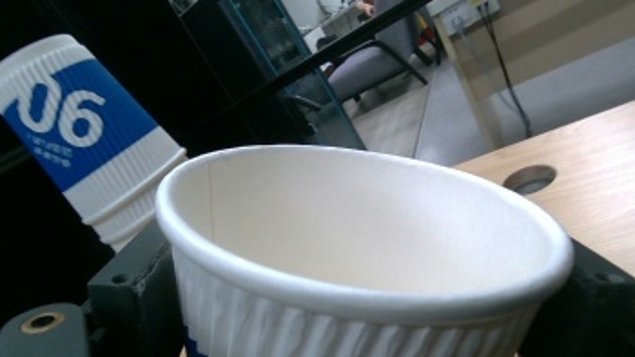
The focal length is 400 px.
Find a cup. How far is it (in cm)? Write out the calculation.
Location: (97, 142)
Edge pixels: (45, 169), (126, 91)
Apparent span = √((126 - 45)² + (169 - 91)²) = 112 px
Real span ≈ 6.4 cm
Depth = focal length · real span / apparent span = 400 · 6.4 / 112 = 22.9 cm
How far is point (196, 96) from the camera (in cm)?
141.1
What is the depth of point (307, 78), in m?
1.840
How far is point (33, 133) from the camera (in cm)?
21.3
